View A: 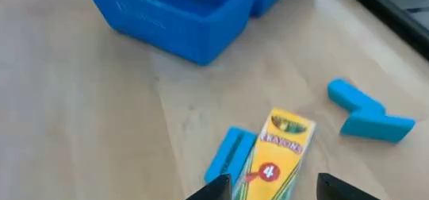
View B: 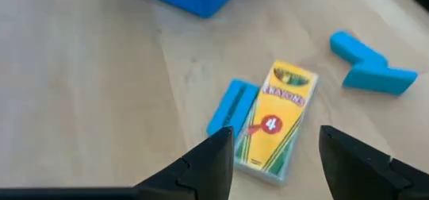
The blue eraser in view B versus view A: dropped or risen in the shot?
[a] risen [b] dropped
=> a
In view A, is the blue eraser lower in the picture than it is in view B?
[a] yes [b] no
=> a
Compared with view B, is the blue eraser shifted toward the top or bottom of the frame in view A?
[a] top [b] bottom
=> b
